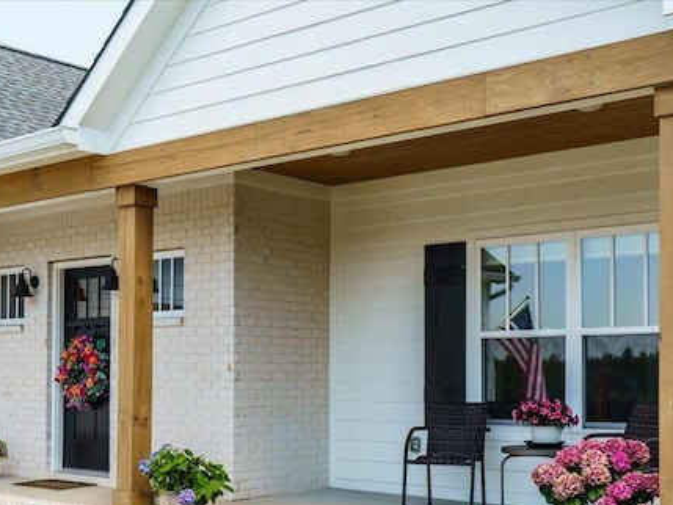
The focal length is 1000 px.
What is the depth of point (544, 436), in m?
6.691
